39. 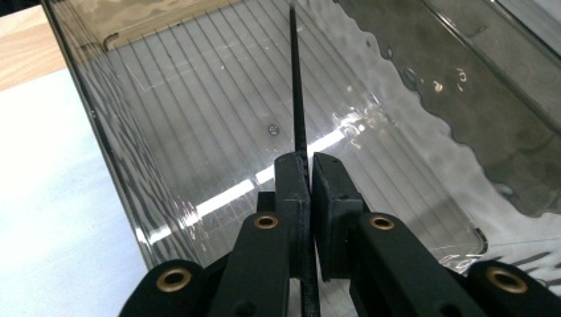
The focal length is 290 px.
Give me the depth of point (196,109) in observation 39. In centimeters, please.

19.5 cm.

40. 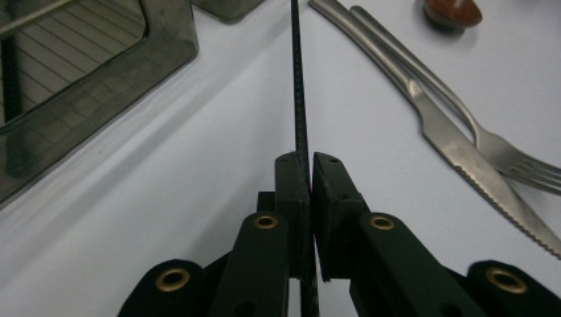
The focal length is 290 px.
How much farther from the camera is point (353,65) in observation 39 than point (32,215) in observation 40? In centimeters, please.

7.4 cm.

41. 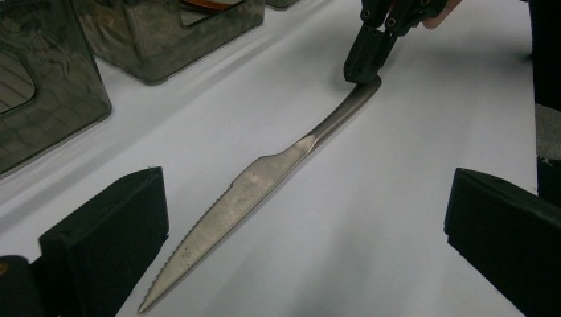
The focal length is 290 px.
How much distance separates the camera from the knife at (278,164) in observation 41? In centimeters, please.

17.7 cm.

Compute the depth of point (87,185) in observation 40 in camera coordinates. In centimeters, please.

13.9 cm.

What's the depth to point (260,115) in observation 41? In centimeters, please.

20.5 cm.

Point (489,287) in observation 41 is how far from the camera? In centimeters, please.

14.0 cm.

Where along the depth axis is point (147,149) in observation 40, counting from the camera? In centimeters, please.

15.2 cm.

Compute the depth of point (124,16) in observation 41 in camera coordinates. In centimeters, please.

17.6 cm.

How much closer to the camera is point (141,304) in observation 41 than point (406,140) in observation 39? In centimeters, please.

6.9 cm.

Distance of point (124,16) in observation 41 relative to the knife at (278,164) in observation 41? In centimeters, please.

13.3 cm.

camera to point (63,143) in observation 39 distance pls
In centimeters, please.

18.4 cm.

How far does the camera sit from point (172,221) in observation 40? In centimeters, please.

13.3 cm.

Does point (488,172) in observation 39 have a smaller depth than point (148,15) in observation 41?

Yes.

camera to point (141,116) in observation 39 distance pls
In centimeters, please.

19.3 cm.

